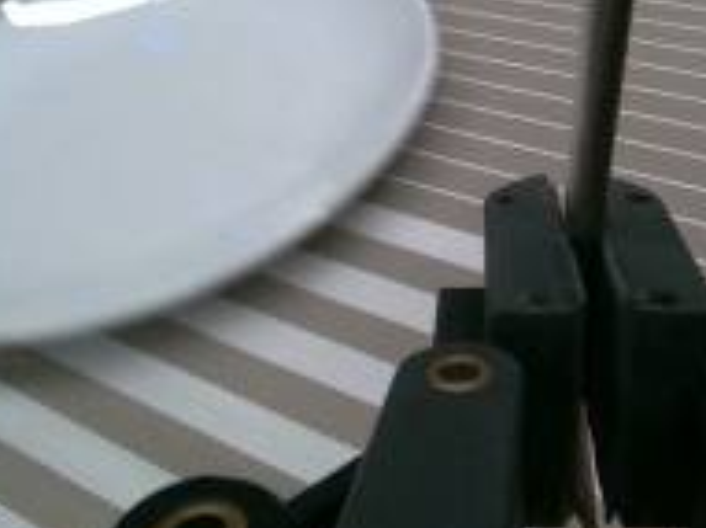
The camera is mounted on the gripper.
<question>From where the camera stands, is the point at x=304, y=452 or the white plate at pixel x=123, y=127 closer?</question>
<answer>point at x=304, y=452</answer>
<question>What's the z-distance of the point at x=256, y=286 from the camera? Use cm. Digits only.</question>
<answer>23.0</answer>
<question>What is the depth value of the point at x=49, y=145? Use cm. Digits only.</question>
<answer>29.4</answer>
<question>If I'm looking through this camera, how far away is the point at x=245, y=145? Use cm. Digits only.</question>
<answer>26.9</answer>
